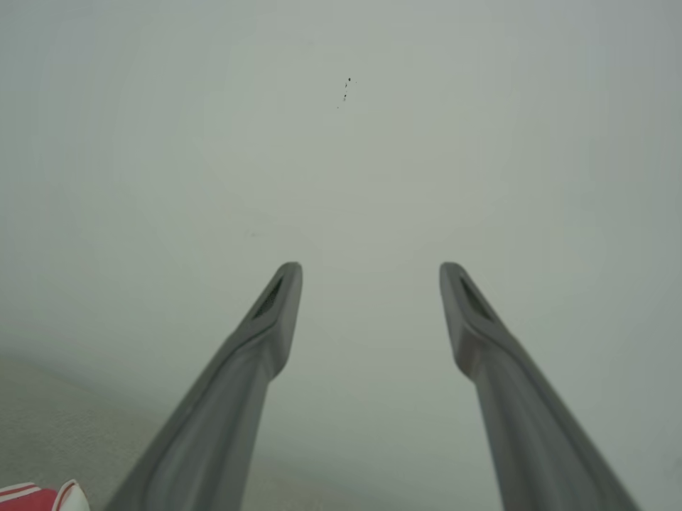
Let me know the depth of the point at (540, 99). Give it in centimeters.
about 46 centimeters

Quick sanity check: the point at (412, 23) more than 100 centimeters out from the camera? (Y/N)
N

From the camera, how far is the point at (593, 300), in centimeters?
about 46 centimeters

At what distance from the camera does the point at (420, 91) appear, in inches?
about 20 inches

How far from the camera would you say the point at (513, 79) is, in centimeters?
about 47 centimeters

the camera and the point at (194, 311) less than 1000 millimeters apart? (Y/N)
Y

